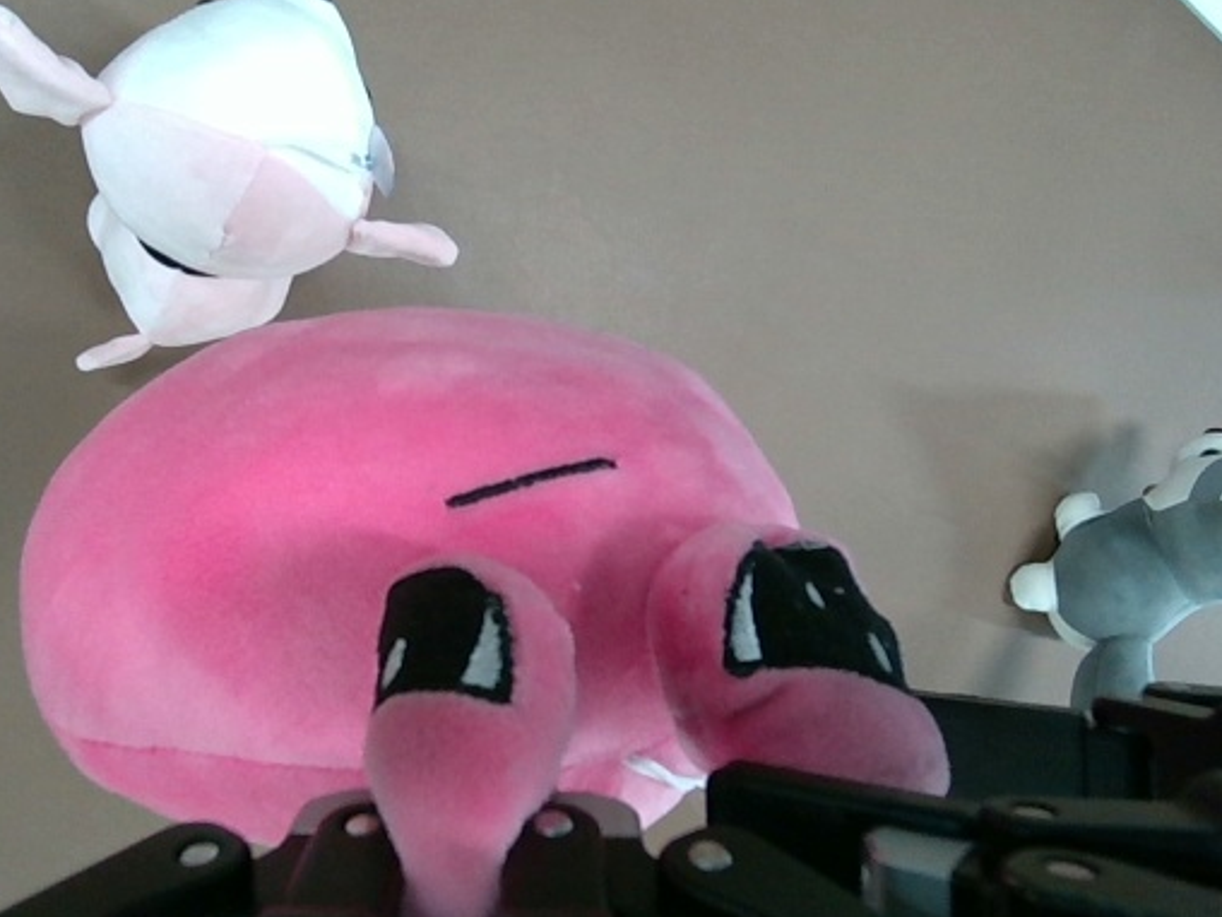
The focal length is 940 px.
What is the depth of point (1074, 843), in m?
0.114
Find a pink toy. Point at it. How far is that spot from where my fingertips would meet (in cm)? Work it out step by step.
Where the fingertips would meet: at (480, 791), depth: about 16.4 cm
Pink toy: at (460, 561), depth: about 15.1 cm
Ahead = object depth - fingertip depth = 15.1 - 16.4 = -1.3 cm
Right of the fingertips: about -0.2 cm
Down from the fingertips: about -4.2 cm
Distance = sqrt(ahead^2 + right^2 + down^2) = sqrt((-1.3)^2 + (-0.2)^2 + (-4.2)^2) = 4.4 cm
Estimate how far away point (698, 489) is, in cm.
17.7
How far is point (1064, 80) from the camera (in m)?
0.669
